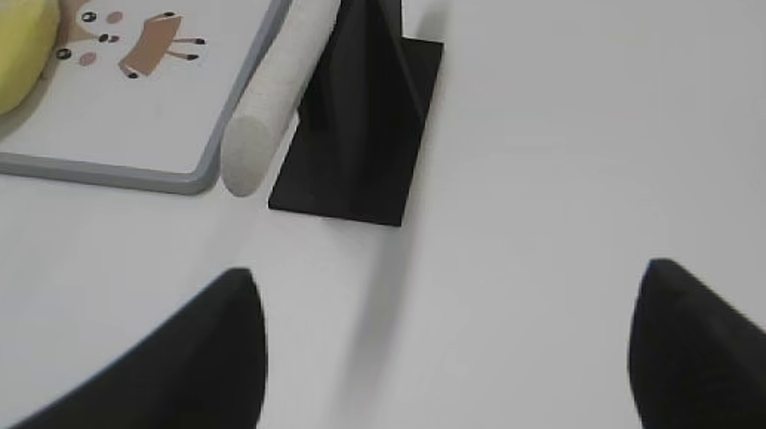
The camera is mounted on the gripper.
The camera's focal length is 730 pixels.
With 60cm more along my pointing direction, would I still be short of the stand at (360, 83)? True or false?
False
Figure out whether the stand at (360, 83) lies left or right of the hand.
Left
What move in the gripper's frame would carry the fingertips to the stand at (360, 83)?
4.5cm to the left, 4.5cm down, 27.8cm forward
